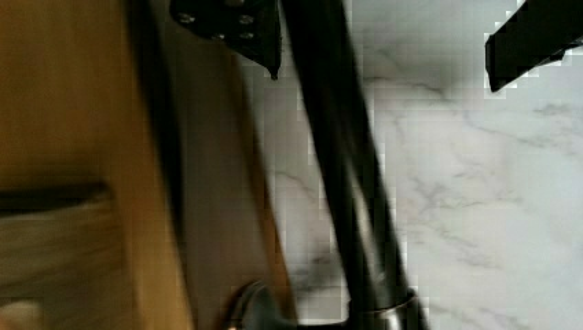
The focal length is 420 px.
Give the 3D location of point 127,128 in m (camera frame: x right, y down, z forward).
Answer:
(-0.042, -0.008, 0.106)

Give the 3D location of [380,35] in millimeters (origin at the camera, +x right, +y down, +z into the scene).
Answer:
(43, -66, 223)

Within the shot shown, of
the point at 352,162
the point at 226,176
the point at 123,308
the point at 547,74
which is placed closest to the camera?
the point at 123,308

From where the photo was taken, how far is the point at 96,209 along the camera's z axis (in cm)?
9.8

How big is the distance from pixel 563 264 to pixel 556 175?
45 mm

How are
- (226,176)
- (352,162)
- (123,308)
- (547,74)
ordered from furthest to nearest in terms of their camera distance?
1. (547,74)
2. (226,176)
3. (352,162)
4. (123,308)

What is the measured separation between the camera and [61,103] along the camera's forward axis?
107 mm

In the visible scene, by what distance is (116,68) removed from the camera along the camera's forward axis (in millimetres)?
106

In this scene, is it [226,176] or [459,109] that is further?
[459,109]

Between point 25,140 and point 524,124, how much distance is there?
0.21 m

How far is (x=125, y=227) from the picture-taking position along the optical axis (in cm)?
10.5

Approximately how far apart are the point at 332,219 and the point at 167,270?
0.06m

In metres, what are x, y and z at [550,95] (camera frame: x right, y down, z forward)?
(0.127, -0.033, 0.213)

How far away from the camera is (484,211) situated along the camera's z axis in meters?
0.22

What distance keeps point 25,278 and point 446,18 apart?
212 millimetres

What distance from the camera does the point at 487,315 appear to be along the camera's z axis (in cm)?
21.9

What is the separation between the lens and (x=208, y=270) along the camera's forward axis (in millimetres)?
129

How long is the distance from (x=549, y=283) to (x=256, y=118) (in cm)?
17.3

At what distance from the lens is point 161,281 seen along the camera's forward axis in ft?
0.34

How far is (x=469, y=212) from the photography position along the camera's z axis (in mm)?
219

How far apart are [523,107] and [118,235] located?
0.649ft

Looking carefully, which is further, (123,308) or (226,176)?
(226,176)

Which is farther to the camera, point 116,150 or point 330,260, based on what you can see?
point 330,260
